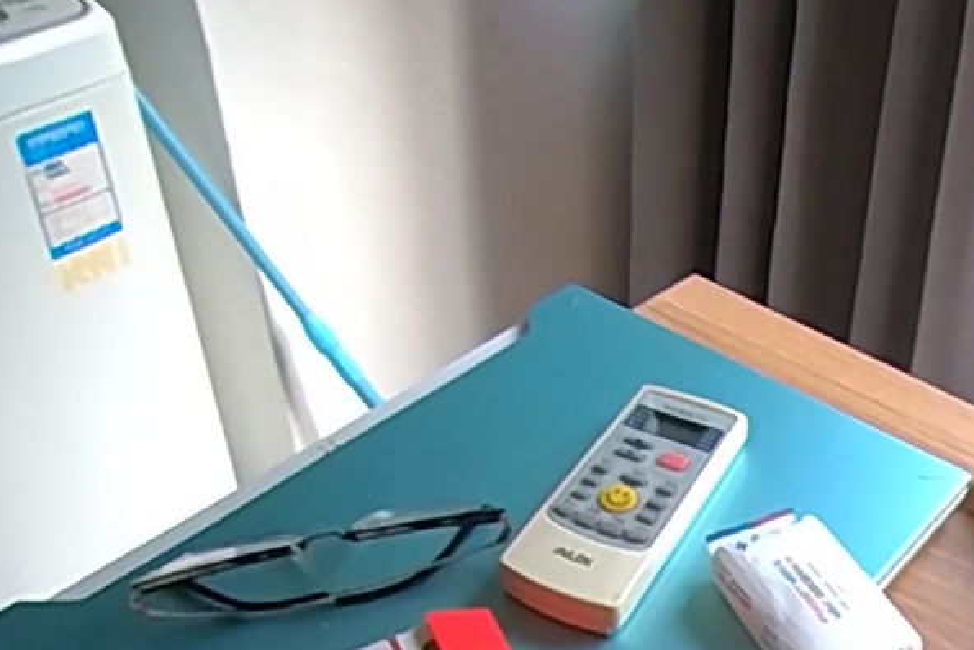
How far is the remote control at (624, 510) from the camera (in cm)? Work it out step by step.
Edges: (694, 396), (543, 616)
Actual size parallel to the image plane ~ 11.4 cm
Apparent size = sqrt((694 - 543)**2 + (616 - 396)**2) = 267 px
Focal length ~ 1100 px
Depth = focal length * actual size / apparent size = 1100 * 11.4 / 267 = 47.0 cm
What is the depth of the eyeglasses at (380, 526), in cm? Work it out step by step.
Edges: (131, 608), (512, 523)
Actual size parallel to the image plane ~ 15.7 cm
Apparent size = sqrt((512 - 131)**2 + (608 - 523)**2) = 390 px
Depth = focal length * actual size / apparent size = 1100 * 15.7 / 390 = 44.3 cm
